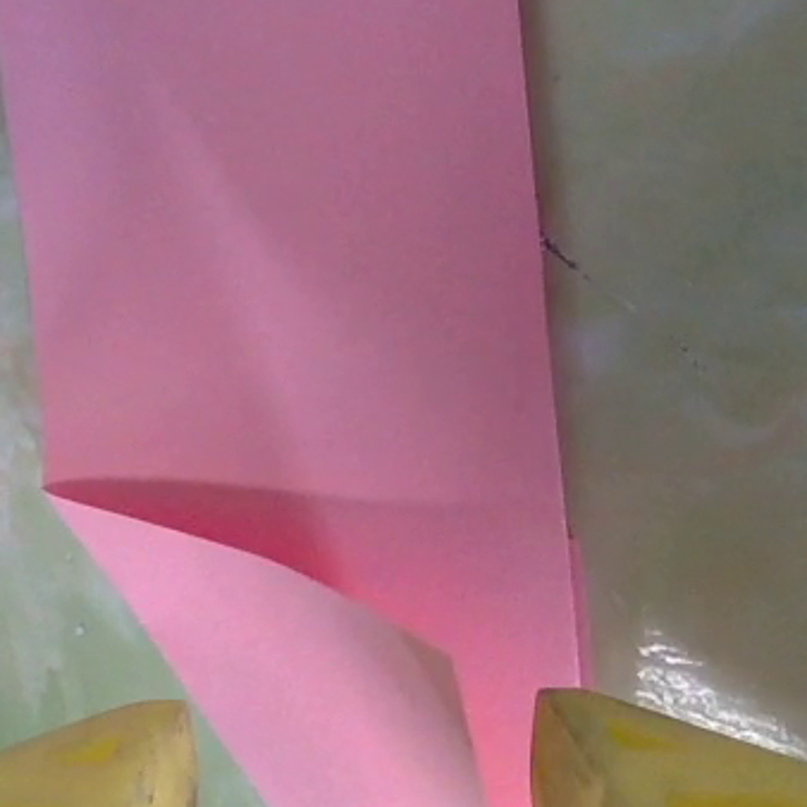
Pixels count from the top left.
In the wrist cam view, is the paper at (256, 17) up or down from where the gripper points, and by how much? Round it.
0.06 meters up

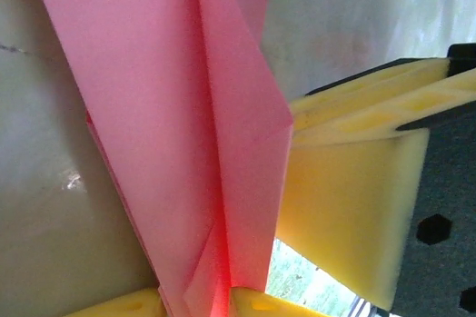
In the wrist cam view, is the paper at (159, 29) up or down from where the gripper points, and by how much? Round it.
0.06 meters up

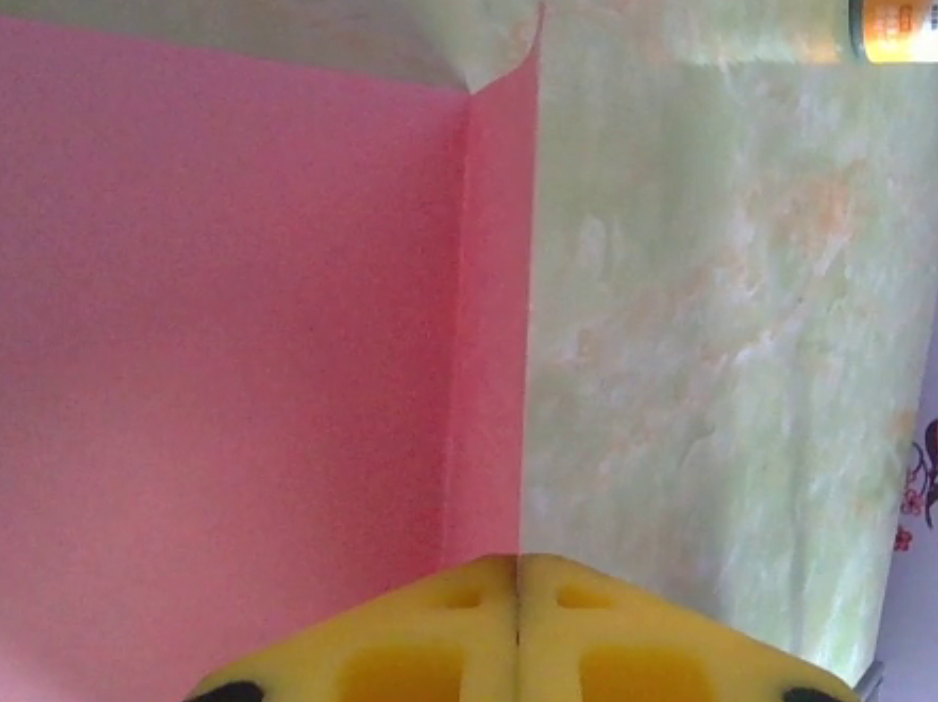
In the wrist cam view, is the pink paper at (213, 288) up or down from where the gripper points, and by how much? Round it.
0.01 meters up

